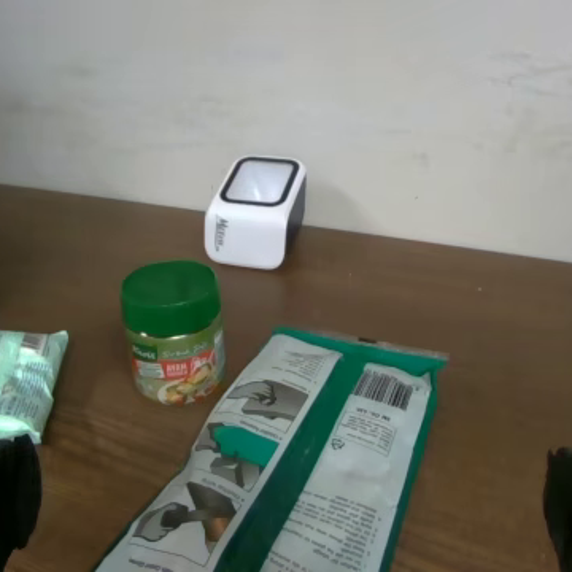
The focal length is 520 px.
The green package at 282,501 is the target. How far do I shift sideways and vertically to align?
0.0 cm to the right and 14.9 cm down, then it's aligned.
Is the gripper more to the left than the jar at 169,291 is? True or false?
false
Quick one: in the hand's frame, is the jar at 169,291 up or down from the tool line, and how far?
The up/down offset of the jar at 169,291 from the tool axis, in the gripper frame, is 7.4 cm down.
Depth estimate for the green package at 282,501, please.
I'd say 27.6 cm.
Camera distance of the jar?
Estimated at 33.8 cm.
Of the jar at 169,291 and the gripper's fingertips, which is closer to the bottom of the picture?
The gripper's fingertips are closer to the bottom edge than the jar at 169,291.
